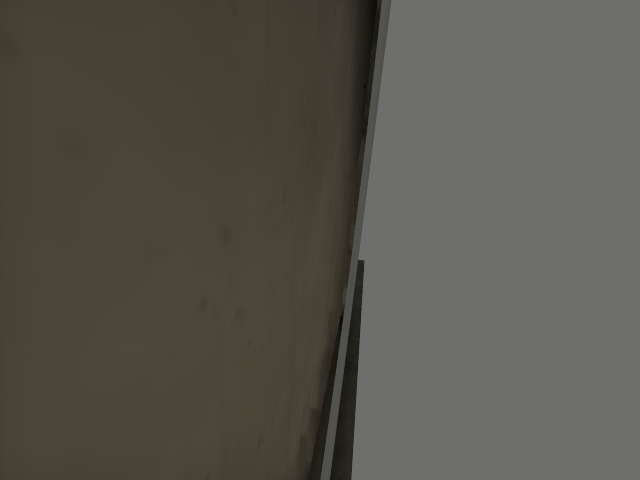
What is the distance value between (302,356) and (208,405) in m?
0.45

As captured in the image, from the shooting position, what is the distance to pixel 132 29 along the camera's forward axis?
10.6cm

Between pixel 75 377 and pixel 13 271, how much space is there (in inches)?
1.92

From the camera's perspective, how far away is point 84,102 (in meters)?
0.09

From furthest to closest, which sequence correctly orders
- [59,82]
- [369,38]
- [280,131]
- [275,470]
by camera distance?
[369,38] → [275,470] → [280,131] → [59,82]

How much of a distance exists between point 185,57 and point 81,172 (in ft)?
0.27

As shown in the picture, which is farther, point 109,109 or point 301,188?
point 301,188

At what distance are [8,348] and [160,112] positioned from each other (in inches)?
4.14

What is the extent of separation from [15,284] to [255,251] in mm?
184

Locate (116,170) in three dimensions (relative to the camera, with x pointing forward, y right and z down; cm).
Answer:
(10.7, -8.2, -2.8)

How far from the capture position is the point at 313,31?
0.37 m

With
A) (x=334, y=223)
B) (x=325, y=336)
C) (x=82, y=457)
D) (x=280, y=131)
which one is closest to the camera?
(x=82, y=457)

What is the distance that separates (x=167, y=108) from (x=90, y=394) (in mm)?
131

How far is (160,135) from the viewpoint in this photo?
12.7 cm

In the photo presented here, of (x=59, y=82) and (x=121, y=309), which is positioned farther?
(x=121, y=309)

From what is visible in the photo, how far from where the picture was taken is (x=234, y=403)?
0.846ft

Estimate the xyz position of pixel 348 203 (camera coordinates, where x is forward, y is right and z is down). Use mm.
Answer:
(1599, 172, -220)

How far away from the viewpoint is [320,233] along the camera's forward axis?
660 mm

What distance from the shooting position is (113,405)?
0.394 feet

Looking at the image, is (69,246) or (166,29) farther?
(166,29)

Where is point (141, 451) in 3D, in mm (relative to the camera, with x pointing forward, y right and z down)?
(141, -95, 113)

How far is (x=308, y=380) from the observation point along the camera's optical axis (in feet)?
2.60

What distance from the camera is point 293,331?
489 mm
